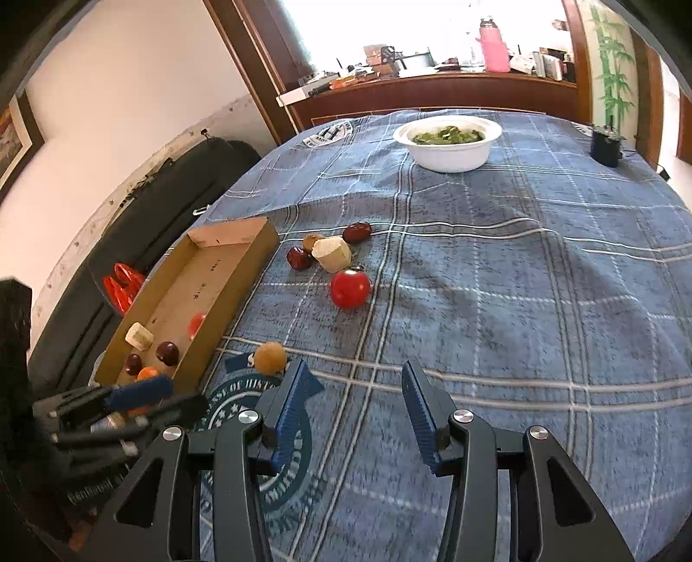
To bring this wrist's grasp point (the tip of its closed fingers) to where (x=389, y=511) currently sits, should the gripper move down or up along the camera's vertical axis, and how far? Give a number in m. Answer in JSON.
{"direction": "down", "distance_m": 0.088}

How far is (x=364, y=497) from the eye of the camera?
128 millimetres

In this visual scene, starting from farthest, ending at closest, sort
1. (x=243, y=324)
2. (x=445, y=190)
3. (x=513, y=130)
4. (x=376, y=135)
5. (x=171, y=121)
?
(x=171, y=121) > (x=376, y=135) > (x=513, y=130) > (x=445, y=190) > (x=243, y=324)

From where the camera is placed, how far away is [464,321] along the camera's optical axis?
0.18 metres

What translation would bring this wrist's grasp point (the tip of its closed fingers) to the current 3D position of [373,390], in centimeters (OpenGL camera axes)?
(1.3, -2.6, -4.4)

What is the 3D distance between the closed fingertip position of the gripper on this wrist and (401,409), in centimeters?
5.5

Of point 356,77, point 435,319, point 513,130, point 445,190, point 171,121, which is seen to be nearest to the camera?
point 435,319

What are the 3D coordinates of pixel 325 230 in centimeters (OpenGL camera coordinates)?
(-3.3, 8.0, -31.0)

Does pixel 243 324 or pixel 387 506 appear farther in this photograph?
pixel 243 324

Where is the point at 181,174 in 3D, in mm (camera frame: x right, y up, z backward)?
(-830, 601, -996)

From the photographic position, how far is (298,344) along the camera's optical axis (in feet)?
0.71

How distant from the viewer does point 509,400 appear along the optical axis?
0.447 ft

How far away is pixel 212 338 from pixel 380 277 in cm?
17.4

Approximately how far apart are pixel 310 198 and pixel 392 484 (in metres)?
0.35

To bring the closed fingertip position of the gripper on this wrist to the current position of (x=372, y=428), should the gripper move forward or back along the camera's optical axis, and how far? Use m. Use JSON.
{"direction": "forward", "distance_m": 0.028}

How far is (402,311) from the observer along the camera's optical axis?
206mm

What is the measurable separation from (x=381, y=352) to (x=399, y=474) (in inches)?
3.46

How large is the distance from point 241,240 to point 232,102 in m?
1.50

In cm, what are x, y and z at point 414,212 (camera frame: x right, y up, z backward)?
(6.7, 9.1, -27.1)

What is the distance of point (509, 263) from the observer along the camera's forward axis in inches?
7.85

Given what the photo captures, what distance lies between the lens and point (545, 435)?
0.197 feet

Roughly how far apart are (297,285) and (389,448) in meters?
0.18

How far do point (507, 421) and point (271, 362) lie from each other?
172 millimetres

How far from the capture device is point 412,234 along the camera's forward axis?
10.14 inches

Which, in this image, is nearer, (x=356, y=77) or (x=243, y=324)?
(x=243, y=324)

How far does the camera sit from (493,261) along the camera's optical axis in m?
0.21

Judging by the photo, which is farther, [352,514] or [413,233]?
[413,233]
